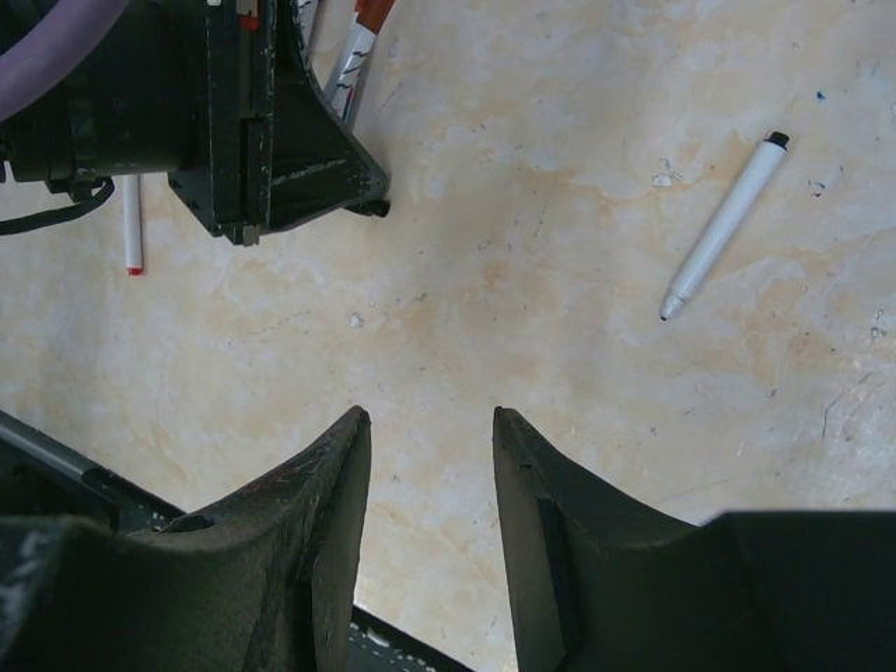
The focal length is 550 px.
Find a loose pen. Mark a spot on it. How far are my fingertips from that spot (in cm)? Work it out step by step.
Where the fingertips would meet: pixel (434, 415), depth ≈ 14.9 cm
Loose pen: pixel (721, 227), depth ≈ 22.2 cm
Ahead = object depth - fingertip depth = 22.2 - 14.9 = 7.3 cm
Right of the fingertips ≈ 11.6 cm
Down from the fingertips ≈ -6.6 cm
Straight-line distance = √(ahead² + right² + down²) = √(7.3² + 11.6² + (-6.6)²) = 15.2 cm
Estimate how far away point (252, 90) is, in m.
0.188
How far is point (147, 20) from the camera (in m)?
0.173
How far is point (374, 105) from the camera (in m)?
0.291
